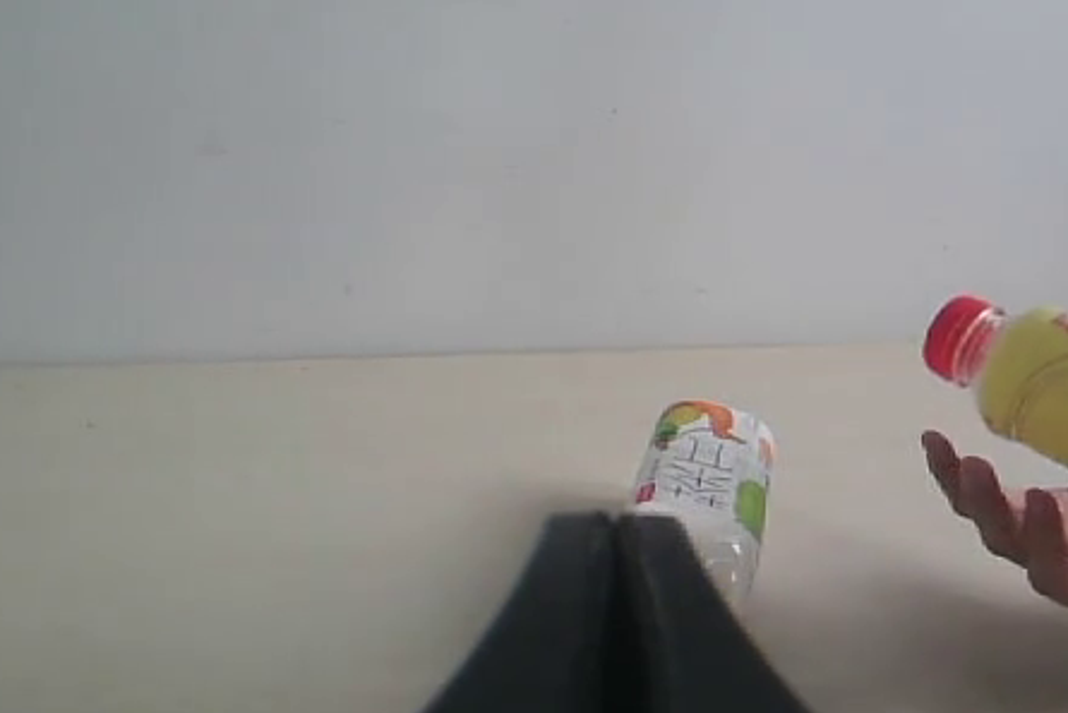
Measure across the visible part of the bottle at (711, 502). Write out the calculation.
Actual span: about 5.7 cm
Opposite edges: (634, 486), (763, 513)
Apparent span = sqrt((763 - 634)^2 + (513 - 486)^2) = 132 px
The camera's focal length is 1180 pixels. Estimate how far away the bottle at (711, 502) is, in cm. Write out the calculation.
Distance from the camera = focal length * actual span / apparent span = 1180 * 5.7 / 132 = 51.0 cm
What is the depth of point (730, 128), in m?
0.754
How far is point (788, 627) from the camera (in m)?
0.526
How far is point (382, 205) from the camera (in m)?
0.673
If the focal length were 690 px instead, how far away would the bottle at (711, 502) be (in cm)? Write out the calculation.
Distance from the camera = focal length * actual span / apparent span = 690 * 5.7 / 132 = 29.8 cm
